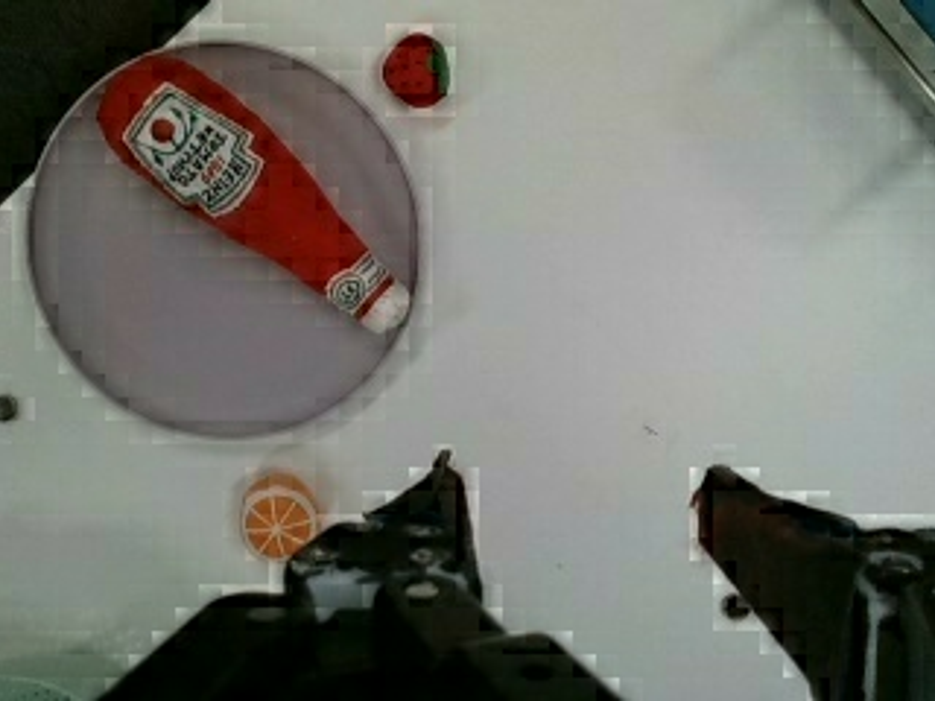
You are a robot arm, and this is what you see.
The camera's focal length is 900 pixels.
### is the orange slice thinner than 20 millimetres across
no

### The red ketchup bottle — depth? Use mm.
The z-distance from the camera to the red ketchup bottle is 450 millimetres.

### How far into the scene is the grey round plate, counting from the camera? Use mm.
The grey round plate sits 491 millimetres from the camera.

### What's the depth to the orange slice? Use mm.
In camera coordinates, the orange slice has a depth of 493 millimetres.

